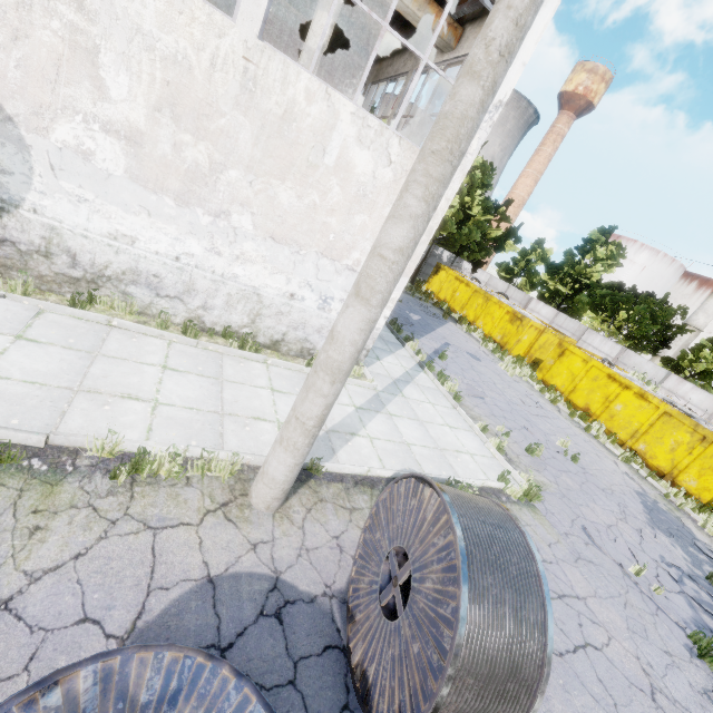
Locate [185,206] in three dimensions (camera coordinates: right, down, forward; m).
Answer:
(-3.18, -2.79, 6.63)

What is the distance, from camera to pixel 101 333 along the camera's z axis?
635cm

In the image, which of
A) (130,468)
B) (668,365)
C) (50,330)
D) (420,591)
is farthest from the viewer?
(668,365)

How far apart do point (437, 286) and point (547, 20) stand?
23509 mm

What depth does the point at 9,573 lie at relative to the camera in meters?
3.07

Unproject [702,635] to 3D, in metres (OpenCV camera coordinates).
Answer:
(6.63, 5.35, 6.84)

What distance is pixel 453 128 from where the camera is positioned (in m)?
3.04

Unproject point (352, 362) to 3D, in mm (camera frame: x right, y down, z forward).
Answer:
(-43, 68, 3930)

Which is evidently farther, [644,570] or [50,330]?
[644,570]

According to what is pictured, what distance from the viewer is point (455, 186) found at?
8.01 metres

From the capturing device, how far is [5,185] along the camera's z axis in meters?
5.72

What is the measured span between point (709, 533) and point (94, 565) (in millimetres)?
16904

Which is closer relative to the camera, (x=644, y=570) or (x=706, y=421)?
(x=644, y=570)

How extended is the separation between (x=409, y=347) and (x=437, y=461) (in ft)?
22.2

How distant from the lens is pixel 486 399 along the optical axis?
13164mm

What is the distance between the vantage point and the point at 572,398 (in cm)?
1842

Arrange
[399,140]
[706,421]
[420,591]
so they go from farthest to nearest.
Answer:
[706,421], [399,140], [420,591]

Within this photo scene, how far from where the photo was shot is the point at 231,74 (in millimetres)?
5859

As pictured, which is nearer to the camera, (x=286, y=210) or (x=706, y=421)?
(x=286, y=210)

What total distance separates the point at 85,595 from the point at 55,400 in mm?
2715

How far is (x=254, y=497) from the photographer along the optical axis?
4.71 metres

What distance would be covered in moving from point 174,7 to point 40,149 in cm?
300

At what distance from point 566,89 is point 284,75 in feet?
279
